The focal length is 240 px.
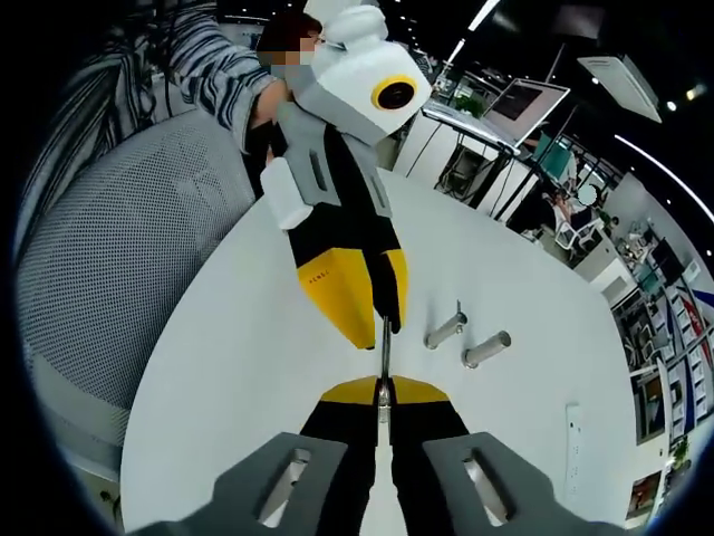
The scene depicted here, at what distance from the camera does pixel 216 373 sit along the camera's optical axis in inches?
6.43

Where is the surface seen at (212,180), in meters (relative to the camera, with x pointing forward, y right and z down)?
(0.231, -0.199, -0.117)

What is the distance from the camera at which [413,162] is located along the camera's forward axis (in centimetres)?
193.3

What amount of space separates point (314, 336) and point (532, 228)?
93.81 inches

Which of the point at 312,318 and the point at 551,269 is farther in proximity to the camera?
the point at 551,269

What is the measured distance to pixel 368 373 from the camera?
0.214 meters

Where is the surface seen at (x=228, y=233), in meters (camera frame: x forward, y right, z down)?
(0.256, -0.180, -0.049)

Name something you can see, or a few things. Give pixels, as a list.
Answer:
- cotter pin (385,348)

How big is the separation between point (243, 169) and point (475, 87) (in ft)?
15.877

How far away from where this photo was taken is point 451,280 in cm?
33.2

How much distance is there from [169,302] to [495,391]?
1.324 feet

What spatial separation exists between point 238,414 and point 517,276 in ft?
1.609

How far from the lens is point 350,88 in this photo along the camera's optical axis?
0.096 m

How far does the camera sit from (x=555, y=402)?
0.247m

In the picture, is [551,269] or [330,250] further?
[551,269]

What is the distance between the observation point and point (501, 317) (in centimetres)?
31.9

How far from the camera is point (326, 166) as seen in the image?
4.32 inches

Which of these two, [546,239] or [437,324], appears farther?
[546,239]
